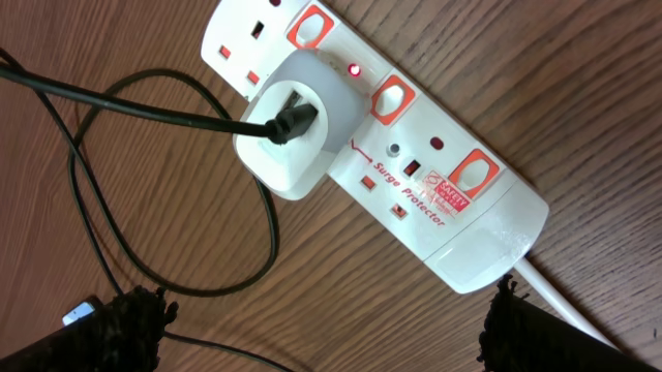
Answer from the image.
Along the approach direction, how far is the small red light at (353, 68) past the fingertips? Tell me briefly.
0.102 meters ahead.
Is the small red light at (353, 68) rightward of where the gripper currently is? Return a boolean.
True
